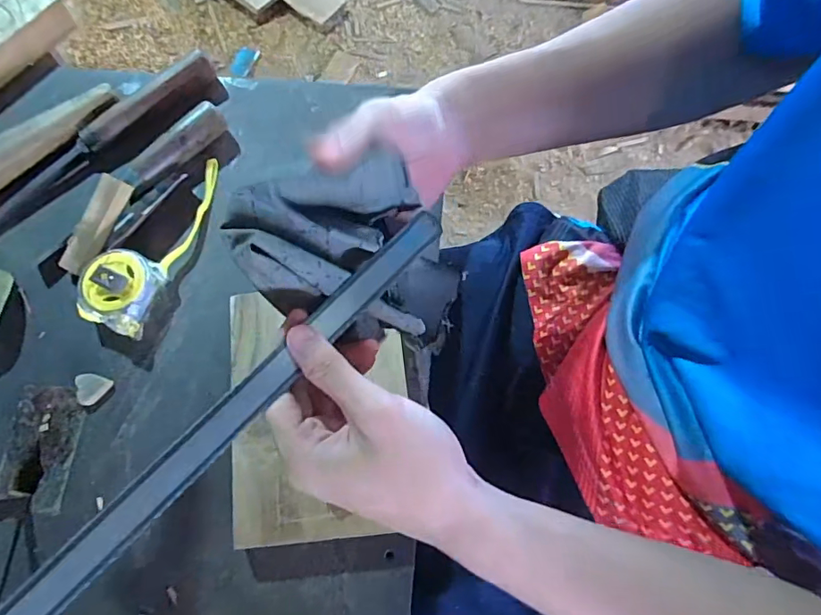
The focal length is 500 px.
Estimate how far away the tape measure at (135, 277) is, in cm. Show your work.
Endpoints: (213, 158), (113, 334)
True size ≈ 18.9 cm
Size in the image = √((213 - 113)² + (334 - 158)²) = 202 px
Depth = focal length × true size / size in the image = 500 × 18.9 / 202 = 46.8 cm
